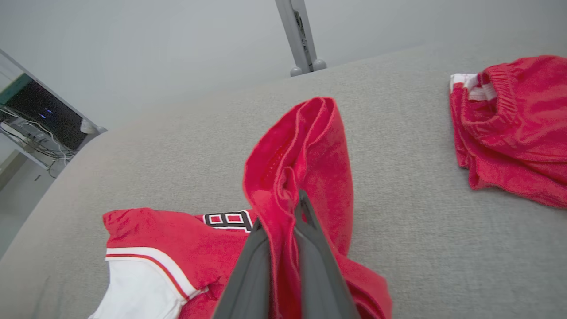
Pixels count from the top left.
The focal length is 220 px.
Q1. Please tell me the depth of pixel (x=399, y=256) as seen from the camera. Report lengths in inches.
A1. Around 7.2 inches.

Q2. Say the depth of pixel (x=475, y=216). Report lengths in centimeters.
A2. Around 18.1 centimeters.

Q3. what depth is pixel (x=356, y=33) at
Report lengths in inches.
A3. Around 22.4 inches.

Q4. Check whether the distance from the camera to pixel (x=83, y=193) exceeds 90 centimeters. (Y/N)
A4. N.

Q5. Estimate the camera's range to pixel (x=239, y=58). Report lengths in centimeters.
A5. Around 65.9 centimeters.

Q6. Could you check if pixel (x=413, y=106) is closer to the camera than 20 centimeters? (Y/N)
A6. N.

